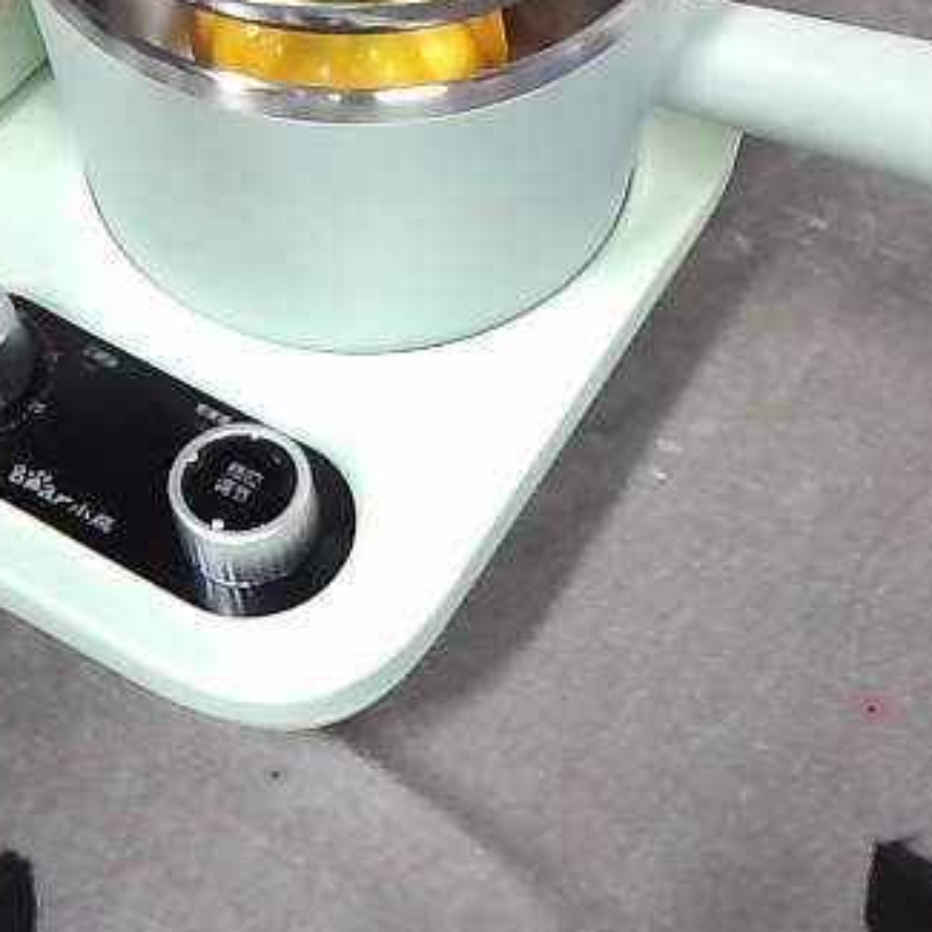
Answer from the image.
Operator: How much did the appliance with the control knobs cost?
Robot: Can't tell from the photo.
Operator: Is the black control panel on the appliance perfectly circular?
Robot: No, it's elongated with a rounded end.
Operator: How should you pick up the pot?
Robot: Grip its long side handle and keep it level.
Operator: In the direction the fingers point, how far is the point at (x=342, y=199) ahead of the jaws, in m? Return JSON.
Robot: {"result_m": 0.194}
